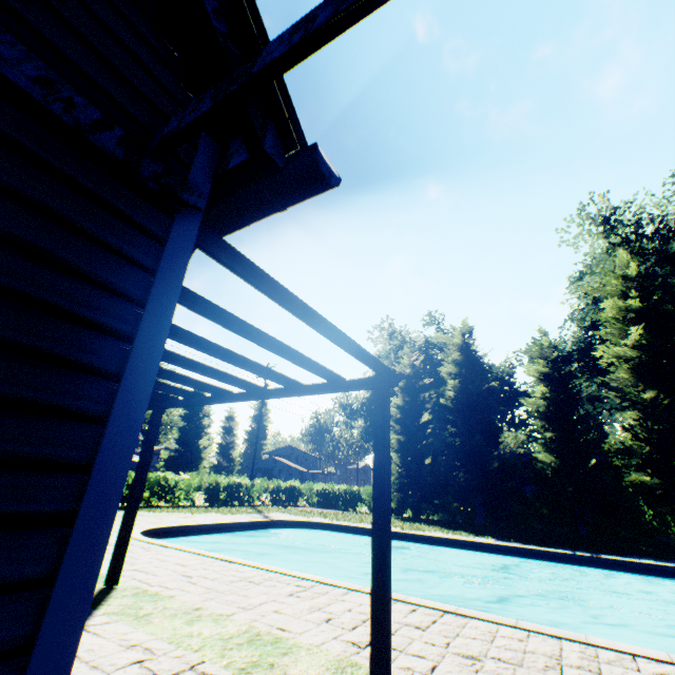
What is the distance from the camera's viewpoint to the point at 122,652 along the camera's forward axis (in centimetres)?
346

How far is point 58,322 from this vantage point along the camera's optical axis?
1.20 metres

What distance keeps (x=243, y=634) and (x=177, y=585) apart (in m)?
2.33

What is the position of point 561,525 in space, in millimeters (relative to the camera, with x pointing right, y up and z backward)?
(14049, -11801, -21156)

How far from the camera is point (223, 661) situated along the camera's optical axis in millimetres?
3414

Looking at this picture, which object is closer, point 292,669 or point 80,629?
point 80,629

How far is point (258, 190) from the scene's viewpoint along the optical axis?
2018mm

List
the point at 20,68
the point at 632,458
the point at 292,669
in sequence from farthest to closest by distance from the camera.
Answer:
the point at 632,458
the point at 292,669
the point at 20,68

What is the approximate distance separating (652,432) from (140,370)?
82.2 feet

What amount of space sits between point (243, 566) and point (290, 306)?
693 centimetres

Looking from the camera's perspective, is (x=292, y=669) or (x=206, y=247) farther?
(x=292, y=669)

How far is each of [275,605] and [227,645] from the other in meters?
1.46

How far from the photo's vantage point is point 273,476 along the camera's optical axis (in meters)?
67.1

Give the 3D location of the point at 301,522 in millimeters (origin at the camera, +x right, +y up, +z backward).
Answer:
(-1867, -9495, -17312)

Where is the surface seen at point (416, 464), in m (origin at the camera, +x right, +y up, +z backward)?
(5.67, -9.18, -24.38)

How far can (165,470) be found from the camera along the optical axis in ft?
158

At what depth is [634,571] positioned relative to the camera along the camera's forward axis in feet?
36.7

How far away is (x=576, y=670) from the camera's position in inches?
145

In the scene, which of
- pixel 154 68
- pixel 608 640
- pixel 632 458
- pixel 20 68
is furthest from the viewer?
pixel 632 458

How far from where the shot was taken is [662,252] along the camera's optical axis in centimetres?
2428

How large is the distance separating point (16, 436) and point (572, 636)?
21.4 feet

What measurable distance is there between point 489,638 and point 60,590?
211 inches

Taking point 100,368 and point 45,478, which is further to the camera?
point 100,368
